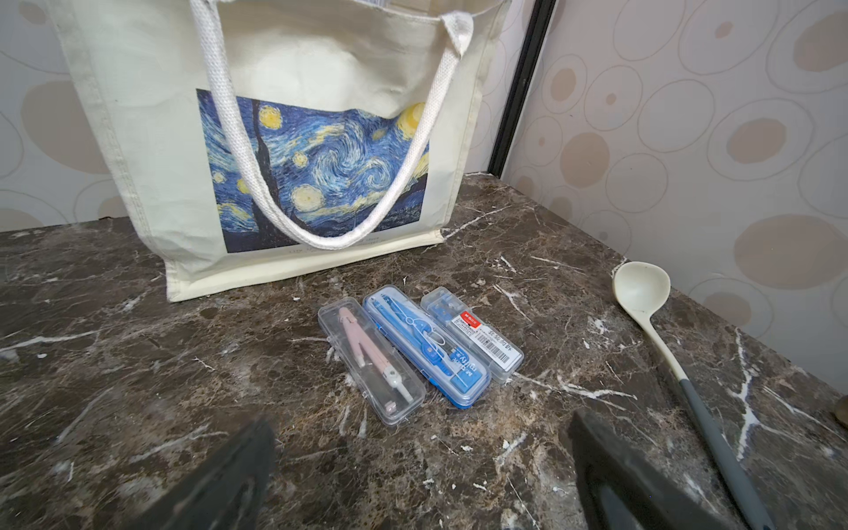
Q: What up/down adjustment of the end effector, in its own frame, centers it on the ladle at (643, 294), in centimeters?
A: It's 13.5cm down.
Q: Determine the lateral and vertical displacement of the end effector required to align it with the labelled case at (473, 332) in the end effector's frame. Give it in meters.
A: Shift 0.058m right and 0.121m down.
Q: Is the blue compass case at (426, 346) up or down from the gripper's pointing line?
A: The gripper should go down.
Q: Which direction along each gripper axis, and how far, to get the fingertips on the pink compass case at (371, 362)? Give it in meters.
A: Move 0.046m left, 0.117m down and 0.149m forward.
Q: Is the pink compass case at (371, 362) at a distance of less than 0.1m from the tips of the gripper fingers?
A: No.
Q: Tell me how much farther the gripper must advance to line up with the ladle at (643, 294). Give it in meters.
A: 0.291m along the approach axis.
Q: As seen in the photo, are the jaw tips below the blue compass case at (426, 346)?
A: Yes.
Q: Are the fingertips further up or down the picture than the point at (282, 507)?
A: The fingertips are further up in the picture.
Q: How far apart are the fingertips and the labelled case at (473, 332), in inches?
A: Roughly 9.3in.
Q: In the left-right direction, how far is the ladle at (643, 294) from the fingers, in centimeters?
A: That's 31.4cm right.
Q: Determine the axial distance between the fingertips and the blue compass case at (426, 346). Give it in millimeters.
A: About 175mm.
